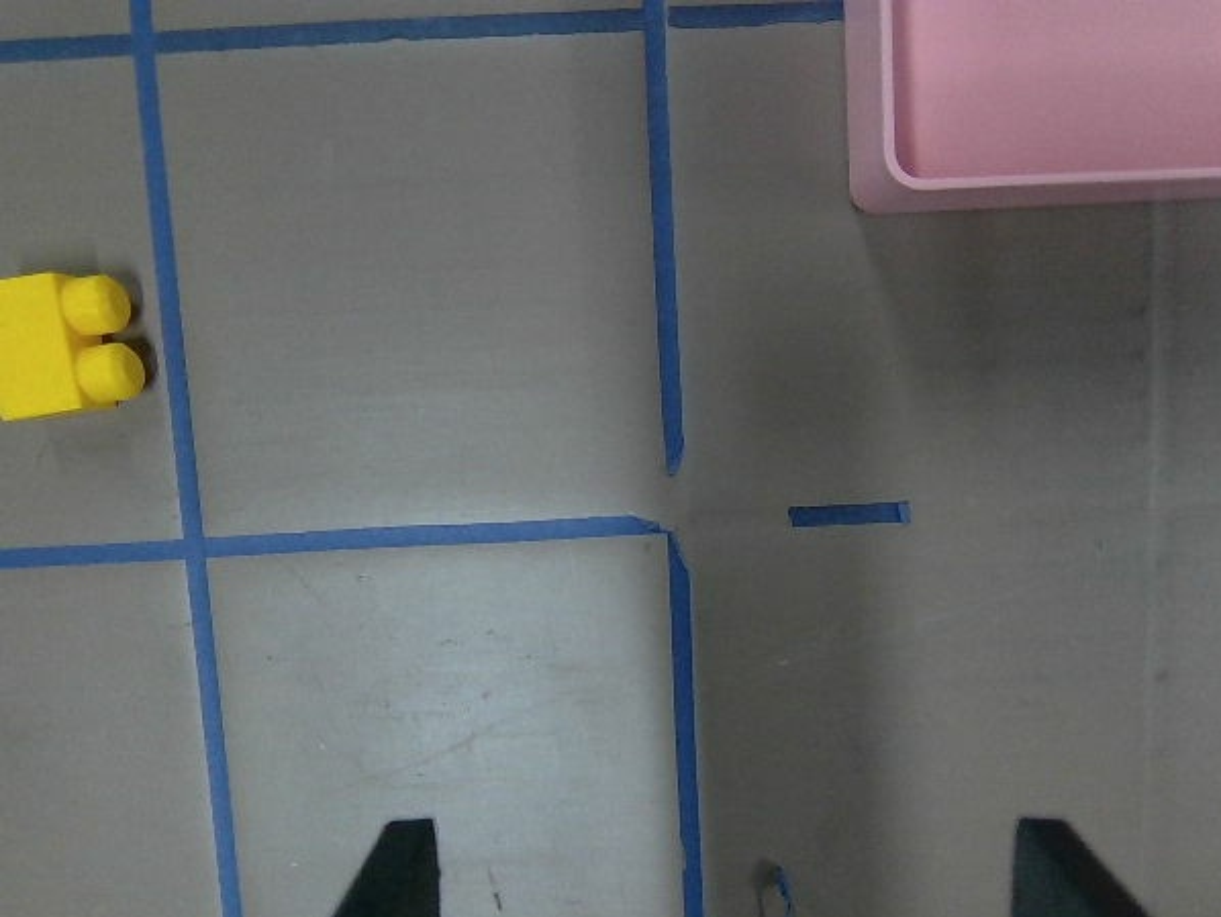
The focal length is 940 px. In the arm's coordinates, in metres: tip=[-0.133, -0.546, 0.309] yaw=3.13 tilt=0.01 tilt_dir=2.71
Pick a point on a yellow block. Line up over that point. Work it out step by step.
Yellow block: at (62, 368)
Going straight down, the gripper lands at: (678, 538)
Offset right in the image: about -0.283 m
Offset up in the image: about 0.086 m
Image right, in the arm's axes = (cos(yaw), sin(yaw)) = (cos(3.13), sin(3.13)) = (-1.000, 0.012)
Image up, in the arm's axes = (-sin(yaw), cos(yaw)) = (-0.012, -1.000)
Move = offset right * image right + offset up * image up = -0.283 * (-1.000, 0.012) + 0.086 * (-0.012, -1.000) = (0.282, -0.089) m
Target = tip + move = (-0.133, -0.546) + (0.282, -0.089) = (0.149, -0.635) m
Distance to move = sqrt(0.282^2 + (-0.089)^2) = 0.296 m
Already lined up (within 0.02 m)? 0.296 >= 0.02, so no
